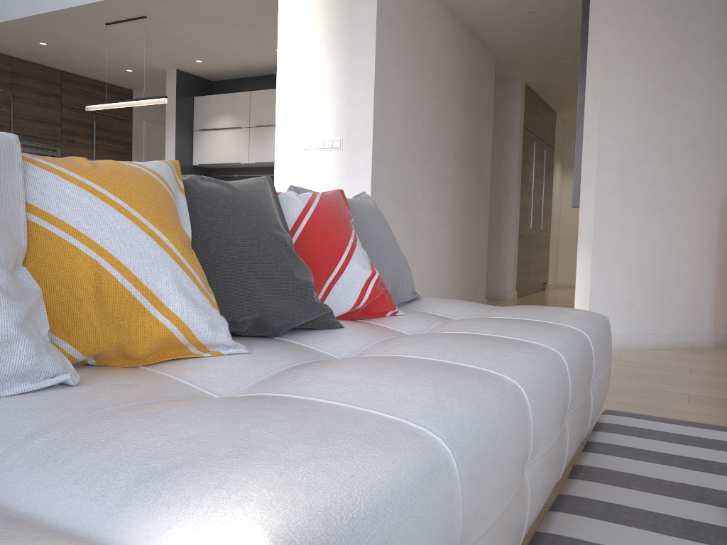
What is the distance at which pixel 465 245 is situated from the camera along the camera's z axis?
5.65 metres

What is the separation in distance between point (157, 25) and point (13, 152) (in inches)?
200

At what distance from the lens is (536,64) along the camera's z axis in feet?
21.3

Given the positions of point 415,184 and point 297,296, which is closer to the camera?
point 297,296

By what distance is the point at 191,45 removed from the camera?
20.3ft

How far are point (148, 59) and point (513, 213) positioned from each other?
4349 mm

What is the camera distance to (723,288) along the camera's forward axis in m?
4.27

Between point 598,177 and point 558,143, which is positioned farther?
point 558,143

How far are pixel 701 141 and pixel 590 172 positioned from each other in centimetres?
84

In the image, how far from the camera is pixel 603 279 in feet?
13.1

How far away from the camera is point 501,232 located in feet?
23.8

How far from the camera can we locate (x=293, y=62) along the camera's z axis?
13.8 feet

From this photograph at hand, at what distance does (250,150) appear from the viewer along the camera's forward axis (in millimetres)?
6994

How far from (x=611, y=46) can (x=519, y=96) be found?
10.7 ft

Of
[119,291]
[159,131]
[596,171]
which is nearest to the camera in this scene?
[119,291]

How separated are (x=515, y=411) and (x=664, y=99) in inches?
142

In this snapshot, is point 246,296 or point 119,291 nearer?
point 119,291

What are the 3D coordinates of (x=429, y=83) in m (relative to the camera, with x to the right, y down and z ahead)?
(0.50, -1.42, 4.73)

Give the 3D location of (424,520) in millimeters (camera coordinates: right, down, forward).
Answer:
(72, 290, 736)

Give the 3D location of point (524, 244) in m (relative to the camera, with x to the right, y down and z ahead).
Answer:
(1.94, -0.34, 7.58)

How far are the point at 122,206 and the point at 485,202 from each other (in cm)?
526

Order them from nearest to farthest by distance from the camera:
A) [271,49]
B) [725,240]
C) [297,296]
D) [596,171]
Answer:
[297,296] → [596,171] → [725,240] → [271,49]

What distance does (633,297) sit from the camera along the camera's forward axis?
4057 mm
